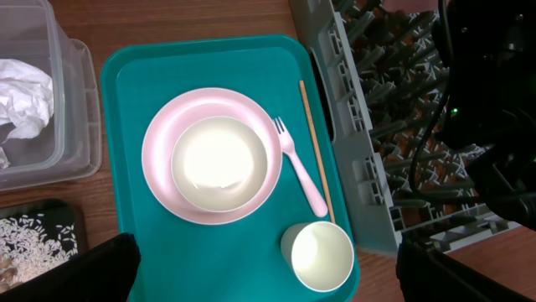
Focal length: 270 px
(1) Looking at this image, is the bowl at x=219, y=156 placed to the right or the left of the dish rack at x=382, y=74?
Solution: left
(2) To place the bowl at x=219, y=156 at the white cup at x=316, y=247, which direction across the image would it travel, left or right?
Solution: right
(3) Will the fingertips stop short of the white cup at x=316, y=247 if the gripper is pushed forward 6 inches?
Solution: Yes
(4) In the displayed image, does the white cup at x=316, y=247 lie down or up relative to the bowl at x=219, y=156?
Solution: down
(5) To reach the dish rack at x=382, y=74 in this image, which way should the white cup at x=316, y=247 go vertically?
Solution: up
